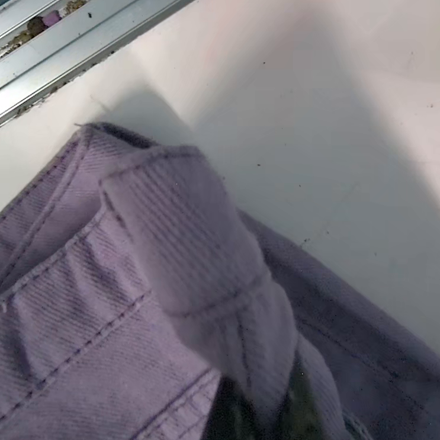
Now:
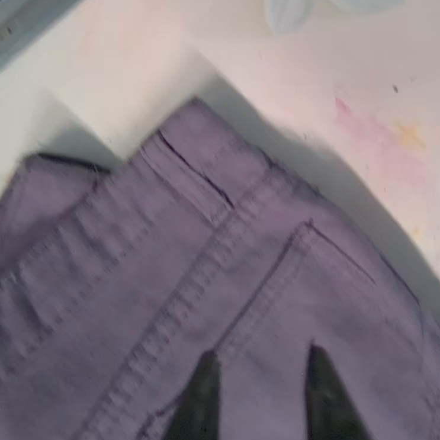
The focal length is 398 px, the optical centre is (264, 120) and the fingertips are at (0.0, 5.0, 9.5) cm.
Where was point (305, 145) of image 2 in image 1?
out of view
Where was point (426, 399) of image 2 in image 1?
out of view
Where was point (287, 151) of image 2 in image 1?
[436, 234]
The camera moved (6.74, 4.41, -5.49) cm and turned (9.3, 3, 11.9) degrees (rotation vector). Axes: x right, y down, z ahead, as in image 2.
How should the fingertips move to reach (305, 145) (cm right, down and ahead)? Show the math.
Match in image 1: out of view, so can't triangulate
Estimated depth ≈ 23.3 cm
Right of the camera ≈ 2.4 cm
Down from the camera ≈ 1.3 cm
Offset = (right, down, depth) - fingertips = (2.4, 1.3, 23.3) - (0.0, 5.0, 9.5) = (2.4, -3.7, 13.8) cm
Would the fingertips close on that exact spot? no
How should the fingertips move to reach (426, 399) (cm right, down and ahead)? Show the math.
Match in image 1: out of view, so can't triangulate
Estimated depth ≈ 22.6 cm
Right of the camera ≈ 9.2 cm
Down from the camera ≈ 14.8 cm
Offset = (right, down, depth) - fingertips = (9.2, 14.8, 22.6) - (0.0, 5.0, 9.5) = (9.2, 9.8, 13.1) cm
Would the fingertips close on that exact spot? no
